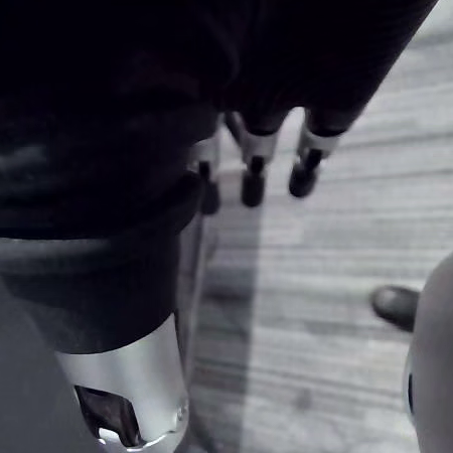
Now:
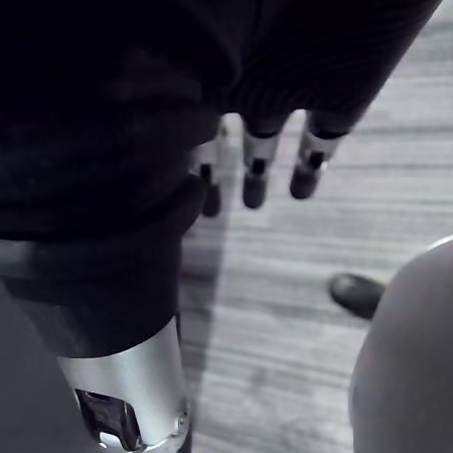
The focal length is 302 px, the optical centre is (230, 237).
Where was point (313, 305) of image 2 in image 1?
[356, 321]
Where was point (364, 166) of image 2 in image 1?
[397, 175]
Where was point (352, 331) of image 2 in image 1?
[400, 346]
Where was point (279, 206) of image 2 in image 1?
[310, 222]
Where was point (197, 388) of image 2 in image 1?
[240, 412]
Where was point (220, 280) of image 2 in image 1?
[257, 299]
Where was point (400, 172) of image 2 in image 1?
[435, 178]
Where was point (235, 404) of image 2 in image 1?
[280, 428]
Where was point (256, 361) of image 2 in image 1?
[299, 383]
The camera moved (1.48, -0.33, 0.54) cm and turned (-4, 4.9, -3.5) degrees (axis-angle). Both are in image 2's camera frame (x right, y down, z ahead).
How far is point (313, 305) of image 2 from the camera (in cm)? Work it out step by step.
In image 1: (356, 321)
Lens distortion: small
Without the rotation = (356, 321) rotated by (4, -4.9, 3.5) degrees = (320, 303)
Shift in x = 320 - 313 = 7 px, too small to triangulate
Depth ≈ 54.8 cm
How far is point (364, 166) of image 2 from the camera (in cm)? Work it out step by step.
In image 1: (397, 175)
Lens distortion: small
Without the rotation = (397, 175) rotated by (4, -4.9, 3.5) degrees = (371, 165)
Shift in x = 371 - 364 = 7 px, too small to triangulate
Depth ≈ 55.6 cm
